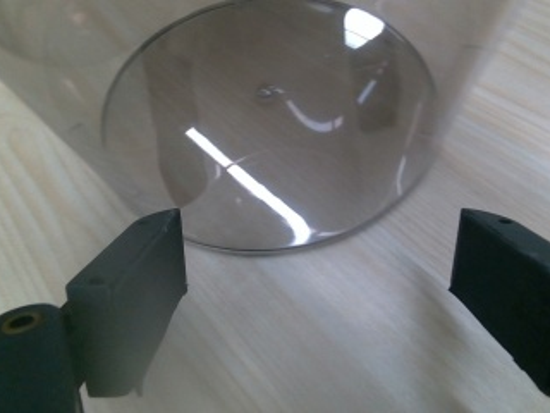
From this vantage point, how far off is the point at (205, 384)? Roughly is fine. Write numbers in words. Eleven centimetres
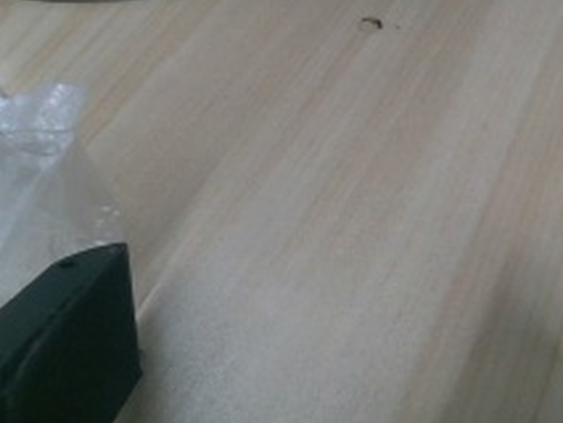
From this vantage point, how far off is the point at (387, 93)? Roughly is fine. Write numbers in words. Fourteen centimetres
